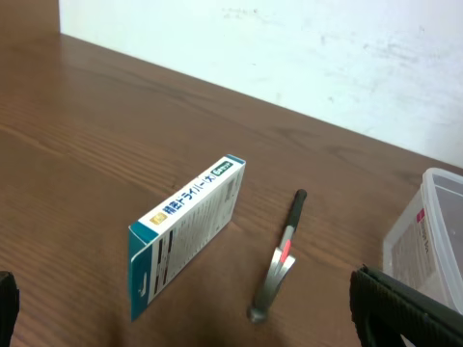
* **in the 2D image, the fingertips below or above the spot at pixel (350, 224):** below
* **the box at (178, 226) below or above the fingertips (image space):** above
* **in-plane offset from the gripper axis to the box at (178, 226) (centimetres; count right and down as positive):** (-1.1, 6.2)
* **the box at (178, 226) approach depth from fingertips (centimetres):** 11.6
